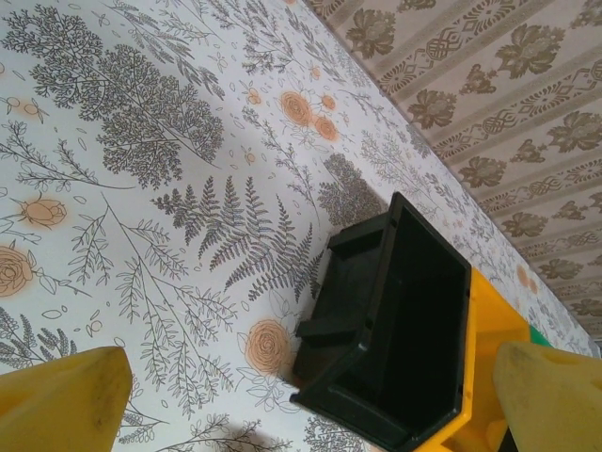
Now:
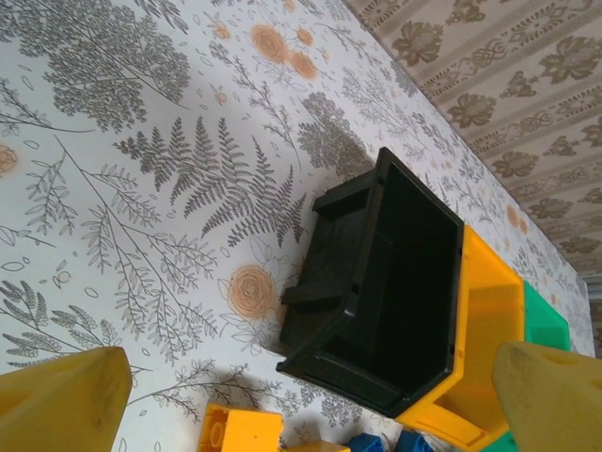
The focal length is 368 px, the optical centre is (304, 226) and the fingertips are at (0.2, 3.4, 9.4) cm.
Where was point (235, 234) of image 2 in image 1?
[256, 289]
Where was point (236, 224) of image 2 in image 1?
[257, 279]
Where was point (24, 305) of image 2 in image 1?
[58, 352]
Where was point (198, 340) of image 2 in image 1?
[214, 393]
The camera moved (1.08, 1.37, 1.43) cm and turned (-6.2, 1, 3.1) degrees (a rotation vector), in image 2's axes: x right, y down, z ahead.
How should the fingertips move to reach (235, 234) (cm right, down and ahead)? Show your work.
Same point in image 1: (256, 289)
Lens distortion: small
Corrected for the turn = (256, 289) rotated by (6.2, -1, -3.1) degrees = (252, 251)
Shift in x = 252 - 235 = 17 px
Pixels from centre = 252 - 304 = -52 px
Depth = (focal length * move right - pixels from centre * move ahead) / shift = (368 * 1.08 - (-52) * 1.43) / 17 = (397.44 - (-74.36)) / 17 = 471.8 / 17 = 27.8 cm
Right of the camera = (x - centre x) * depth / focal length = (235 - 304) * 27.8 / 368 = -5.2 cm
Down from the camera = (y - centre y) * depth / focal length = (234 - 226) * 27.8 / 368 = 0.6 cm
Offset = (right, down, depth) - fingertips = (-5.2, 0.6, 27.8) - (0.2, 3.4, 9.4) = (-5.4, -2.8, 18.4) cm
Between the fingers? no
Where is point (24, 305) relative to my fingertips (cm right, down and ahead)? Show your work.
Same point in image 1: (58, 352)
Lens distortion: small
Corrected for the turn = (58, 352) rotated by (6.2, -1, -3.1) degrees = (63, 323)
Shift in x = 63 - 24 = 39 px
Pixels from centre = 63 - 304 = -241 px
Depth = (focal length * move right - pixels from centre * move ahead) / shift = (368 * 1.08 - (-241) * 1.43) / 39 = (397.44 - (-344.63)) / 39 = 742.07 / 39 = 19.0 cm
Right of the camera = (x - centre x) * depth / focal length = (24 - 304) * 19.0 / 368 = -14.5 cm
Down from the camera = (y - centre y) * depth / focal length = (305 - 226) * 19.0 / 368 = 4.1 cm
Offset = (right, down, depth) - fingertips = (-14.5, 4.1, 19.0) - (0.2, 3.4, 9.4) = (-14.7, 0.7, 9.6) cm
Between the fingers? no
